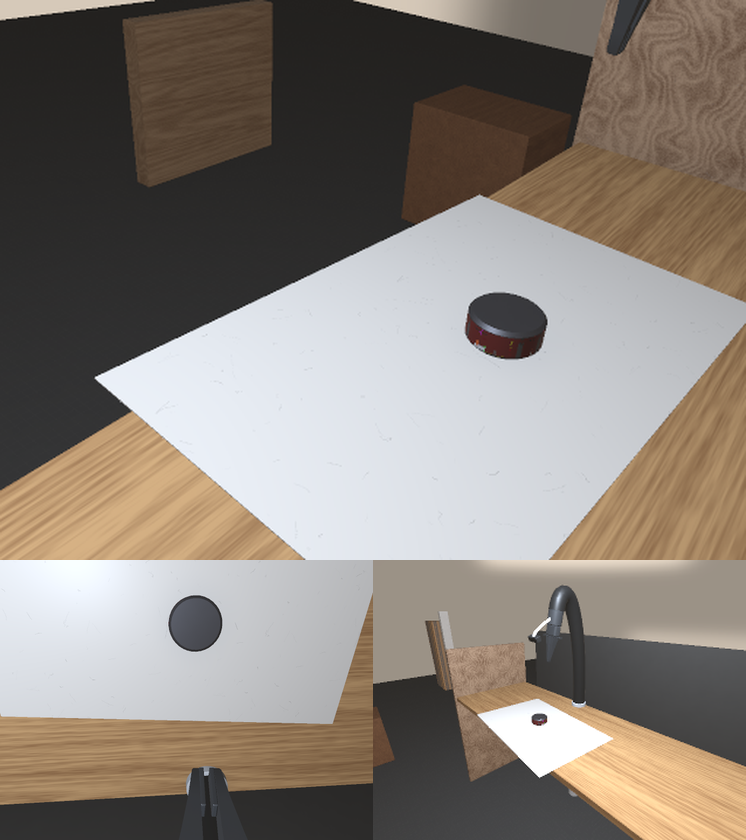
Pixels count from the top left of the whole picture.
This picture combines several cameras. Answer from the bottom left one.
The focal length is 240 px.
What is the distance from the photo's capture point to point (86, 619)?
40.0 centimetres

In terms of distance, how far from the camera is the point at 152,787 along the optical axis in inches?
21.15

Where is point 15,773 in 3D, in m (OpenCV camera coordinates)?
(-0.356, 0.153, 0.505)

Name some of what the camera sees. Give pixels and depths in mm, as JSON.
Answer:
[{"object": "can", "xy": [195, 623], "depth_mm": 377}]

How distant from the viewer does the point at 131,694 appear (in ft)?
1.484

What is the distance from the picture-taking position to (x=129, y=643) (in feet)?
1.370

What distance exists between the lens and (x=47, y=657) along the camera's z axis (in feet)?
1.376

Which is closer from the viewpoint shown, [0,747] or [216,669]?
[216,669]

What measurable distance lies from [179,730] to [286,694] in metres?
0.221

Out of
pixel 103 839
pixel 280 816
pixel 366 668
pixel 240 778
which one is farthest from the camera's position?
pixel 280 816

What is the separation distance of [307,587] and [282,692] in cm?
18.3

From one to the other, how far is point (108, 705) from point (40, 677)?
0.125 meters

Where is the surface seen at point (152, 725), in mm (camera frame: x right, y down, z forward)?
(-67, 51, 480)

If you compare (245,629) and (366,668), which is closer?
(245,629)

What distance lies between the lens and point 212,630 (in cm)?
38.3

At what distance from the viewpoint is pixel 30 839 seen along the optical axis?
0.613 metres

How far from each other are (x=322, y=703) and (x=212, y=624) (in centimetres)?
27.8

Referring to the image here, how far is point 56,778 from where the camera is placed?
51.6cm
